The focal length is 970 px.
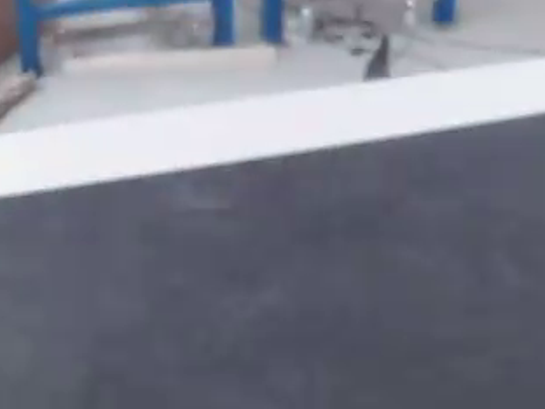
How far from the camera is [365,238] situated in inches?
33.38

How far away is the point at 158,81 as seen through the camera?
3.015m

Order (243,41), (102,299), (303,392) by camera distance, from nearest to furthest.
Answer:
(303,392) < (102,299) < (243,41)

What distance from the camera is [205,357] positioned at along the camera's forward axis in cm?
70.4

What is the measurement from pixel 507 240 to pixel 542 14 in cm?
309.1

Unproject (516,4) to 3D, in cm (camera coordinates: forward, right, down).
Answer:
(381.4, 100.6, -81.8)

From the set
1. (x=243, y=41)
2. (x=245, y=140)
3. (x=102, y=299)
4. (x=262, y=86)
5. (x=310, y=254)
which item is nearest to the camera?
(x=102, y=299)

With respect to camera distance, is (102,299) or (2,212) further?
(2,212)

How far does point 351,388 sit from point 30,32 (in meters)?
2.502

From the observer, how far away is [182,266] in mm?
810

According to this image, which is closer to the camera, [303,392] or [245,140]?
[303,392]

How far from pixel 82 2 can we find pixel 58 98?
0.323 metres

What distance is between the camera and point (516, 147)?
3.293 feet

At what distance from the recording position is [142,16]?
340.0 centimetres

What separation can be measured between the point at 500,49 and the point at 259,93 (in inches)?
37.99

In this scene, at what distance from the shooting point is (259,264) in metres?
0.811

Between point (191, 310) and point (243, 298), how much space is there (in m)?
0.045

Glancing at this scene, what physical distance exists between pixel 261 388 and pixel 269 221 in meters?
0.230

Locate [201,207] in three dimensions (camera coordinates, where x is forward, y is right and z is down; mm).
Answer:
(892, -65, 3)

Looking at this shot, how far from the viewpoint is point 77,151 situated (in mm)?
989

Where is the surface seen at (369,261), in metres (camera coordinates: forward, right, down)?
(0.819, 0.082, 0.049)

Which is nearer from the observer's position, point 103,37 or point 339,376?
point 339,376

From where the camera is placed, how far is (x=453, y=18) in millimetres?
3571
